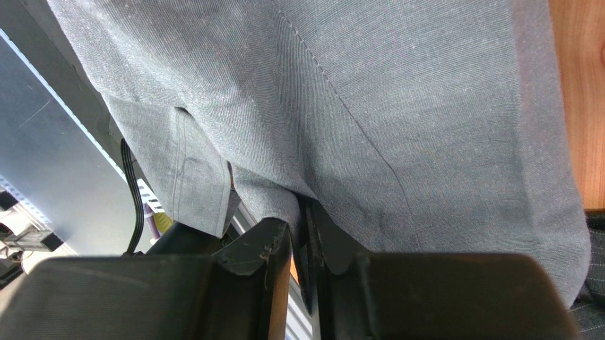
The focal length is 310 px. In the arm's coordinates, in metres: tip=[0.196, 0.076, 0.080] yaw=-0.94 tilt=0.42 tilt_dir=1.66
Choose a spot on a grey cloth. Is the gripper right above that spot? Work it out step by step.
Grey cloth: pixel (375, 106)
Spot straight below the gripper: (309, 182)
Gap right in the picture ≈ 0.026 m
Gap up in the picture ≈ 0.038 m
Picture right, in the arm's axes = (cos(yaw), sin(yaw)) = (cos(-0.94), sin(-0.94)) = (0.590, -0.808)
Picture up, in the arm's axes = (-sin(yaw), cos(yaw)) = (0.808, 0.590)
Move = gap right × picture right + gap up × picture up = 0.026 × (0.590, -0.808) + 0.038 × (0.808, 0.590) = (0.046, 0.001) m
New position = tip + move = (0.196, 0.076) + (0.046, 0.001) = (0.242, 0.077) m
Distance to move = √(0.046² + 0.001²) = 0.046 m
Lined up (within 0.02 m)? 0.046 ≥ 0.02, so no
